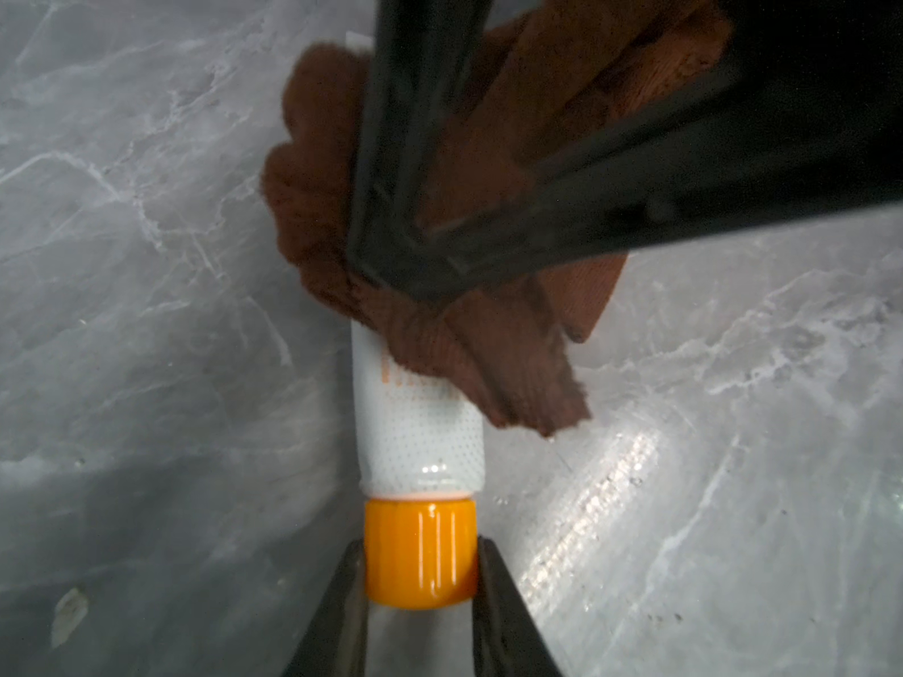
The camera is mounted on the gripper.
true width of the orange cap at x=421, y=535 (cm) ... 2.6
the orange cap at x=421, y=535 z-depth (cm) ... 8.7
